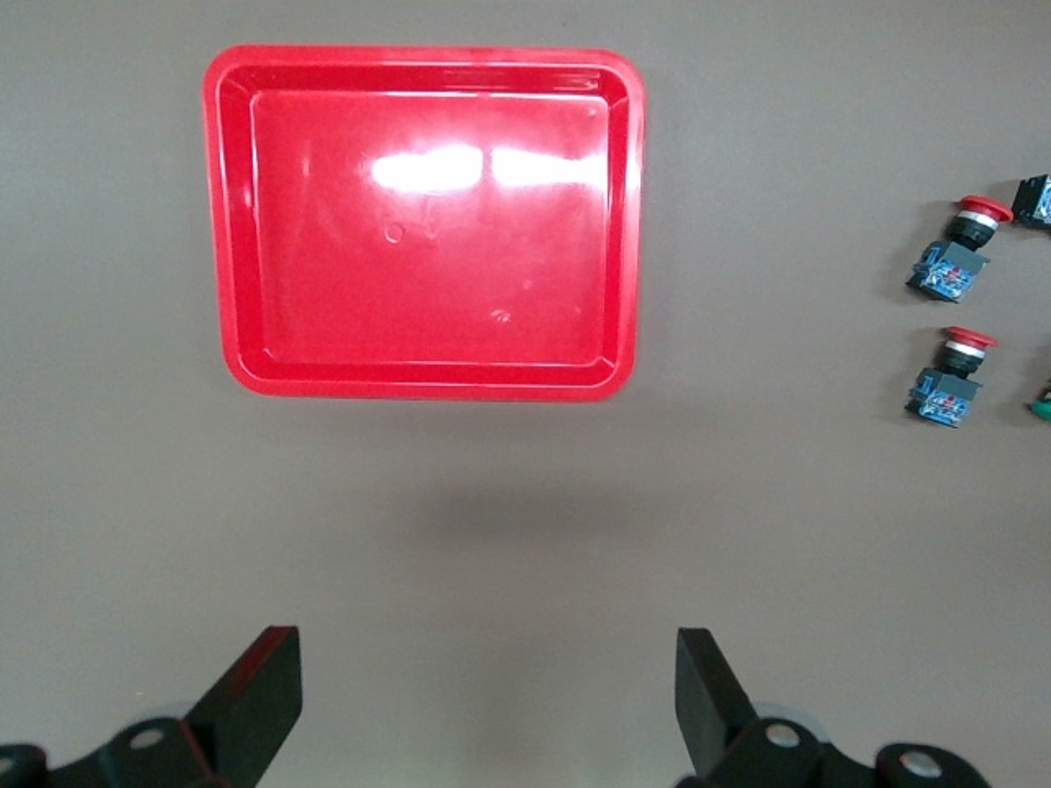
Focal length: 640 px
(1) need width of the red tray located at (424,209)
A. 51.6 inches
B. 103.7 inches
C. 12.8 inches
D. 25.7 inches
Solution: C
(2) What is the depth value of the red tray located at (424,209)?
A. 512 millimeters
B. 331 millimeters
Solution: A
